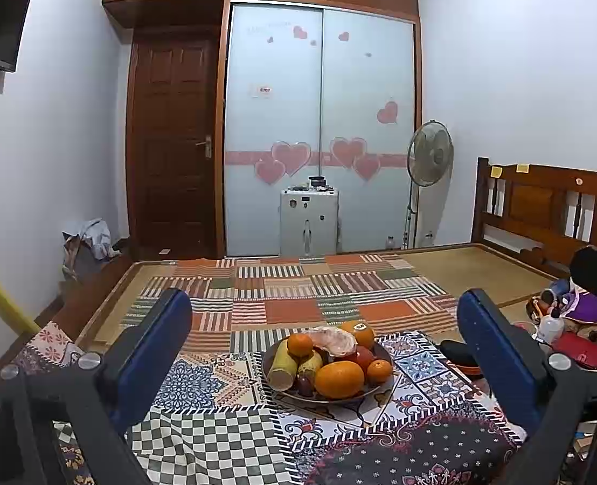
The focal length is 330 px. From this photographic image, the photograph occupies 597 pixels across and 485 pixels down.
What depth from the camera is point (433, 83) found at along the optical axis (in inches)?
84.08

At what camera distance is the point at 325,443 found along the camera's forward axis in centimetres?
34.8

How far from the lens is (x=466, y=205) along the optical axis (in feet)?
6.334

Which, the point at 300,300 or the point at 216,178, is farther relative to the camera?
the point at 216,178

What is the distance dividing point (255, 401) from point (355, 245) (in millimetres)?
2190

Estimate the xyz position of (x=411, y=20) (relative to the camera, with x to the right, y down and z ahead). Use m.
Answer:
(0.901, -1.782, 2.132)

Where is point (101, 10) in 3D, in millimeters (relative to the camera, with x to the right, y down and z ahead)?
(-1584, -1683, 1736)

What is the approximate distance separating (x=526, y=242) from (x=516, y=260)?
11.9 cm

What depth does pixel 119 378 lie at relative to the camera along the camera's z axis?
0.076m

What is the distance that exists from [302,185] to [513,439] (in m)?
2.013

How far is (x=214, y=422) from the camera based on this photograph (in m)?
0.381

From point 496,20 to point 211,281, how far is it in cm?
206.1

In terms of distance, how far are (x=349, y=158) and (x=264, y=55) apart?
3.267 feet

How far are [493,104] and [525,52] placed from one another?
0.394 m

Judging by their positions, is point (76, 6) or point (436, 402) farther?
point (76, 6)

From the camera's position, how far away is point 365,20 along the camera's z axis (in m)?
2.105

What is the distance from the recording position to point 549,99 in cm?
112.7

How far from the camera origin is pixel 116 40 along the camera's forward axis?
219.5 cm

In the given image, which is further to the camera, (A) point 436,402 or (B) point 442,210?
(B) point 442,210

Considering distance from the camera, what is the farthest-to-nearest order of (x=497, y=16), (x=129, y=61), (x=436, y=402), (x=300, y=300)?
1. (x=129, y=61)
2. (x=497, y=16)
3. (x=300, y=300)
4. (x=436, y=402)

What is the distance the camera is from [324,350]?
18.43 inches

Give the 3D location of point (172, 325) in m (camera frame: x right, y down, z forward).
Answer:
(-0.044, 0.030, 0.109)

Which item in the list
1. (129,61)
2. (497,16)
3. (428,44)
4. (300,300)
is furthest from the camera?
(129,61)
